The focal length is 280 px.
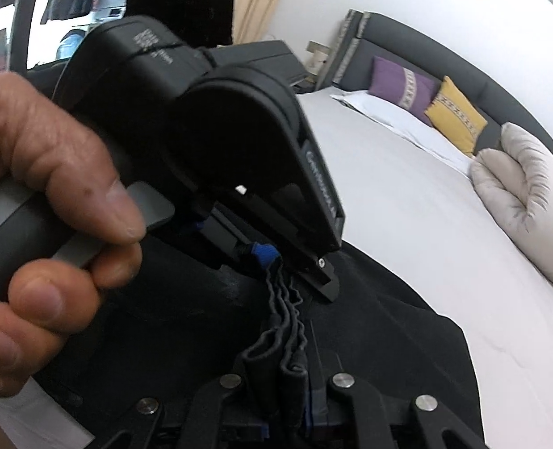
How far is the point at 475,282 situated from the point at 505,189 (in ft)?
3.021

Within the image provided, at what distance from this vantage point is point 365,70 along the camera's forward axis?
1.751m

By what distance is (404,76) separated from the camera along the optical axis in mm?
1518

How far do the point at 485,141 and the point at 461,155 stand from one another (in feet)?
1.617

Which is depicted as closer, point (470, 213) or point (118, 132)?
point (118, 132)

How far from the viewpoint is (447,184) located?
0.989 meters

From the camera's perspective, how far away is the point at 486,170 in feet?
4.026

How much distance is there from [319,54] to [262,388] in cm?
236.3

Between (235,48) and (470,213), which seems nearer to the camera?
(235,48)

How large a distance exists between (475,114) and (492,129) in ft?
0.828

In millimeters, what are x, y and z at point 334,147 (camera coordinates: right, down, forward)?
(163, -221, 759)

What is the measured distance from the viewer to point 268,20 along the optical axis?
1.868m

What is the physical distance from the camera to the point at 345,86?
1844mm

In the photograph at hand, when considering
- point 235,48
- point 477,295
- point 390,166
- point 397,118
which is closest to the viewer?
point 235,48

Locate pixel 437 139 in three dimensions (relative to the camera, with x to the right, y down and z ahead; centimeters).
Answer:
(97.6, -54.7, 144.7)

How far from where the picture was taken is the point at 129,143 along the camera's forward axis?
11.1cm

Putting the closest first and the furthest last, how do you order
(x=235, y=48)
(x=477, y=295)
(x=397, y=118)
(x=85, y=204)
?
(x=85, y=204)
(x=235, y=48)
(x=477, y=295)
(x=397, y=118)

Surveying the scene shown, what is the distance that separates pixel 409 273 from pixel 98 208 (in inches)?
17.78

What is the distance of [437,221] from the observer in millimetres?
646

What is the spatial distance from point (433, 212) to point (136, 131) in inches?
29.73

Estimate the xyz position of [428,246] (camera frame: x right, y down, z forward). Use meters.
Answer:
(0.319, 0.040, 0.523)

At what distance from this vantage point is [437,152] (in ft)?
4.537

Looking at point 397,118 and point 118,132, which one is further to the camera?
point 397,118
